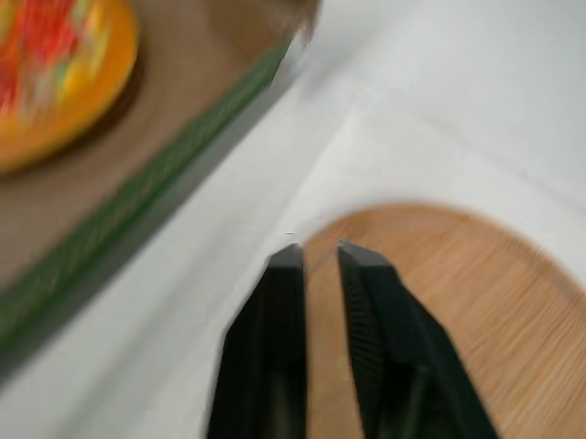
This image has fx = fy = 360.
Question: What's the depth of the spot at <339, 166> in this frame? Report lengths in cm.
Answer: That's 22.6 cm.

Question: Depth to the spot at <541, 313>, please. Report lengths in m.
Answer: The spot at <541, 313> sits about 0.208 m away.

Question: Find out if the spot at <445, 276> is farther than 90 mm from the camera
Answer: yes

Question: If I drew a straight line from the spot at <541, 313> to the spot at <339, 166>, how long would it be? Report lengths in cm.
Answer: Approximately 14.7 cm.

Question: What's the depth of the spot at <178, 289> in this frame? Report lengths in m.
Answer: It's 0.190 m away.

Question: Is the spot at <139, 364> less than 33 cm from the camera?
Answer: yes

